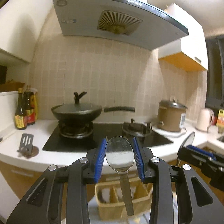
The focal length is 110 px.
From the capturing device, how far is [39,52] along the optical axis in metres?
0.682

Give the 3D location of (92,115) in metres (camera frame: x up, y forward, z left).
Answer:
(-0.020, 0.559, 0.103)

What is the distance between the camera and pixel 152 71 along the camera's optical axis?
38.67 inches

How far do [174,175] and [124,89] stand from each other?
0.932 metres

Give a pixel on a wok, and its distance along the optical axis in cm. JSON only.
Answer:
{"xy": [76, 112], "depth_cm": 48.9}

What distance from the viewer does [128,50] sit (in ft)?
2.885

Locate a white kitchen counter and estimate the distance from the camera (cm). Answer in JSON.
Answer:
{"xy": [68, 157], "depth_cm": 38.2}

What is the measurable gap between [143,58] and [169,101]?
496mm

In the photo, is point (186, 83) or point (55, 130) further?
point (186, 83)

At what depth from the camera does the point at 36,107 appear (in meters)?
0.749

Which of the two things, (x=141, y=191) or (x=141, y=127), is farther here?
(x=141, y=127)

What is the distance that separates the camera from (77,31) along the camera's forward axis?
67.6cm

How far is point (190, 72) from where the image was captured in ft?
3.401

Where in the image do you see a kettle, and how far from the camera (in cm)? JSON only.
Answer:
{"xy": [204, 120], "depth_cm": 75.9}

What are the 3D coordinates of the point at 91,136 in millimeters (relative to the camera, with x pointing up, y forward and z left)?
(-141, 598, 123)

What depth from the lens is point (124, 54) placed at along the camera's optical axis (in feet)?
2.887

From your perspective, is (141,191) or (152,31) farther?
(152,31)

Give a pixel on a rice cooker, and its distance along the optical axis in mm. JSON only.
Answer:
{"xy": [172, 116], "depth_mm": 748}

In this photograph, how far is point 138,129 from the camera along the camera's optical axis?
69.8cm

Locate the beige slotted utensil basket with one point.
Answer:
(137, 205)

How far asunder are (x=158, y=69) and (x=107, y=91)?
60.1 cm

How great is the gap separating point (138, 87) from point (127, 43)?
1.502 ft

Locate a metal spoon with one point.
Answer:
(119, 155)
